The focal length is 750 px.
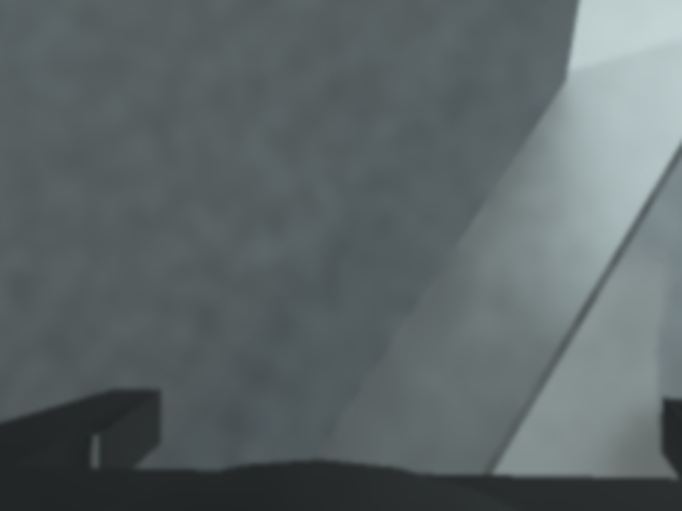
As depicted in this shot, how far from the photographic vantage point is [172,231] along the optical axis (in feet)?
1.346

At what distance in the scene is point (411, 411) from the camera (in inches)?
39.43

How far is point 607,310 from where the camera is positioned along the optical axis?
0.170 m

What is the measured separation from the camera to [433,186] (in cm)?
78.0

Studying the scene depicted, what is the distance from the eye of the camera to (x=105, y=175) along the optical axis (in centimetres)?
34.0

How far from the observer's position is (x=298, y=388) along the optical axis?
77.4cm

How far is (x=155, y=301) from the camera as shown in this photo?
0.439m
